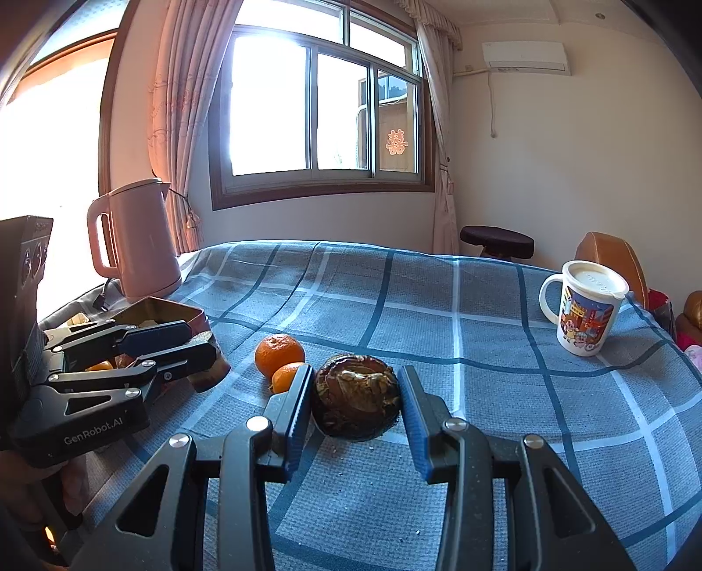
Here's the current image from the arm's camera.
Tell me by how much the surface at [506, 206] is farther from the camera than the dark mangosteen at pixel [356, 402]. Roughly is fine.
About 190 cm.

Estimate the camera's range to the surface at [130, 259]. Roughly is fine.
About 38 cm.

Of the surface at [425, 491] and the surface at [300, 289], is the latter farther from the camera?
Yes.

Give me the range from the camera to the surface at [504, 292]. Roughly is fine.
About 35 cm.

Let me know whether the surface at [324, 453] is farther from the camera than 30 cm.
No.

How far is the surface at [389, 426] located from the dark mangosteen at pixel [356, 402]? Roughly is fine.
About 2 cm.

I want to know how far the surface at [389, 426] is from the camera. Roughly is fine.
About 10 cm.

What's the spatial distance between the surface at [130, 259] and the surface at [506, 206]? Roughly is fine.
About 253 cm.

